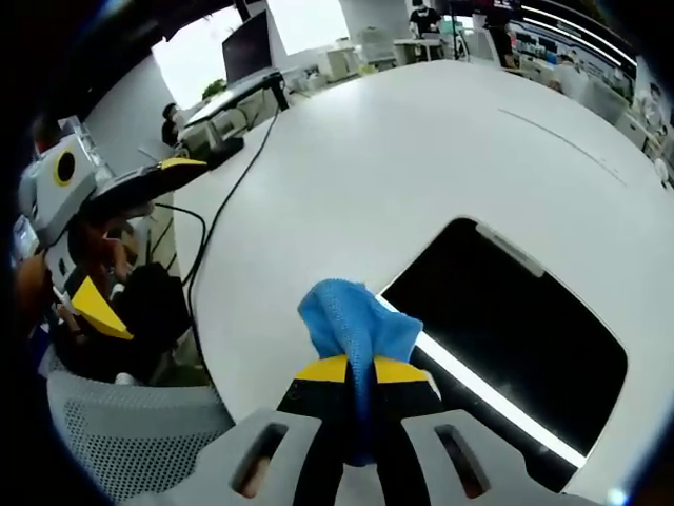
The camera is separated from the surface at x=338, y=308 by 4.7 inches.
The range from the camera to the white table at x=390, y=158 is 9.4 inches.
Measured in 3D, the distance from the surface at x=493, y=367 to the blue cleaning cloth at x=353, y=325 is 3.6 inches.
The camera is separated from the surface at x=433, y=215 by 7.1 inches.
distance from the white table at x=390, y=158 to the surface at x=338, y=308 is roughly 7.6 inches
